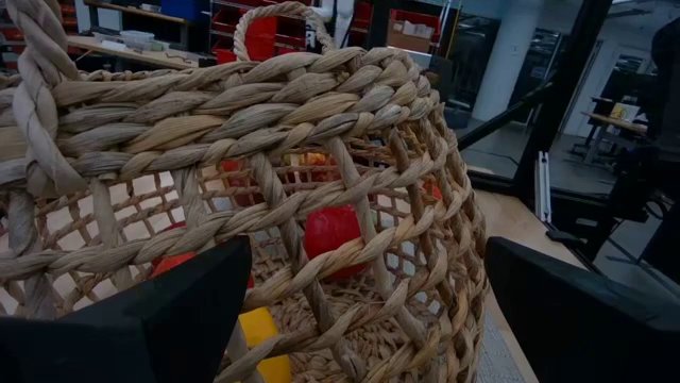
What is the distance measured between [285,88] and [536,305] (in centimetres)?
10.5

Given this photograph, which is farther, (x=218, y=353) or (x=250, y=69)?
(x=250, y=69)

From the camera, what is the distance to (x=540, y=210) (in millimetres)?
694

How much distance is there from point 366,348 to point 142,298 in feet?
0.813

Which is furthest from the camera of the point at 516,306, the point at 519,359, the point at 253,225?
the point at 519,359

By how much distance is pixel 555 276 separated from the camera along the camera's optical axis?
0.078 m

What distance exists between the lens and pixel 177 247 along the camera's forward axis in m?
0.114

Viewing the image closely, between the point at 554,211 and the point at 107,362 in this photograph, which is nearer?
the point at 107,362

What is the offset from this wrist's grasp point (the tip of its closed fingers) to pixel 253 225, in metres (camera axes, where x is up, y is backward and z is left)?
(0.009, -0.008, 0.040)

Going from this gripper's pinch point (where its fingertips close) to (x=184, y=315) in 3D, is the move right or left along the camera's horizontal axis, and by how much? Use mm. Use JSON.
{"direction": "left", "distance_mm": 42}

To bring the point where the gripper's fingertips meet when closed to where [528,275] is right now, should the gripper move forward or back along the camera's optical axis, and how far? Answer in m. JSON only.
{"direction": "back", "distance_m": 0.023}

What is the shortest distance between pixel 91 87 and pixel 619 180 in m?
1.000

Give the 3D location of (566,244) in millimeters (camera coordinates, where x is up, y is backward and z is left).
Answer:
(-88, -611, -402)

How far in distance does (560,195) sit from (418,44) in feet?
10.089

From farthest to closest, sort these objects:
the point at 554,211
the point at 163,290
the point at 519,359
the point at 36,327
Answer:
the point at 554,211 > the point at 519,359 > the point at 163,290 > the point at 36,327

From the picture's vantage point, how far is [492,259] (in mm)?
104

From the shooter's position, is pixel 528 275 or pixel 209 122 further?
pixel 209 122

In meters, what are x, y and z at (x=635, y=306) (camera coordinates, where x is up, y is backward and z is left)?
(-0.021, -0.063, -0.054)

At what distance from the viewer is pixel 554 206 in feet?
2.543

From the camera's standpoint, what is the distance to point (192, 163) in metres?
0.120

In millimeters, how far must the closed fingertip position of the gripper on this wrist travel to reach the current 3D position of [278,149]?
50

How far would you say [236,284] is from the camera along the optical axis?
94mm

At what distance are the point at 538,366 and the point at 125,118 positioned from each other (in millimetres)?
146

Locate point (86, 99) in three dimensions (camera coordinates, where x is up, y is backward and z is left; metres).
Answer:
(0.033, -0.119, 0.090)

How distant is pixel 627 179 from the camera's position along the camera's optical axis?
0.782 metres

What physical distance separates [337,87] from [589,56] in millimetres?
759

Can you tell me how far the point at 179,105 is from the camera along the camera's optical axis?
12.1 cm
